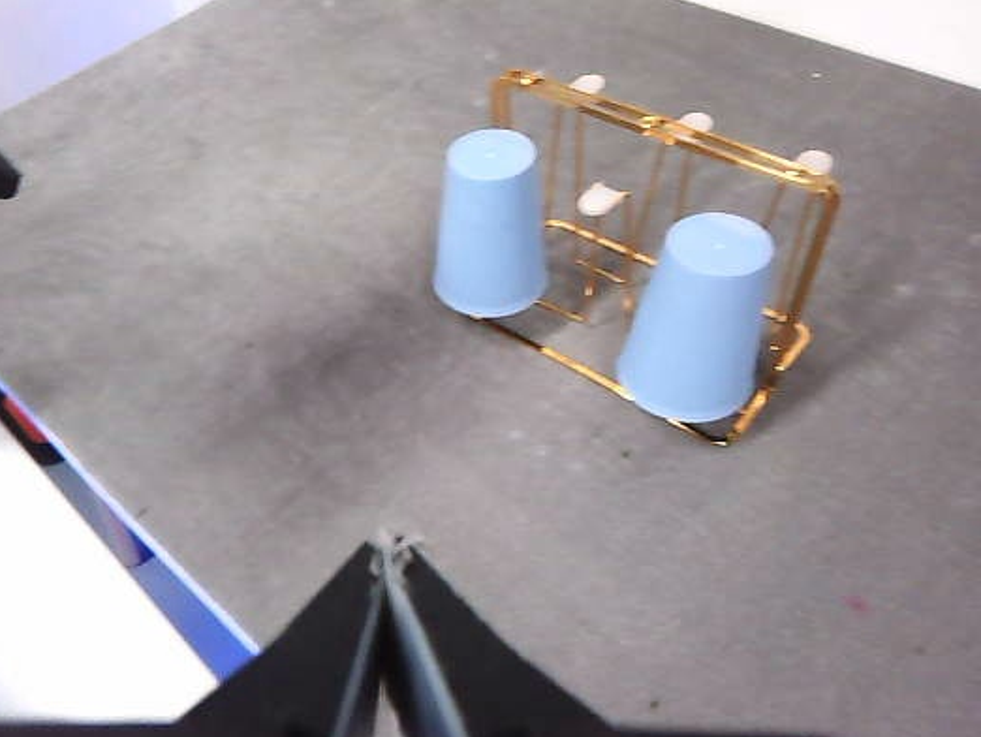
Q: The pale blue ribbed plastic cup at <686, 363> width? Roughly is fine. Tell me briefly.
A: Approximately 67 millimeters.
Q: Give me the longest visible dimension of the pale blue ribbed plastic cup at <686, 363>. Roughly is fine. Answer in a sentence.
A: I'd guess 126 millimeters.
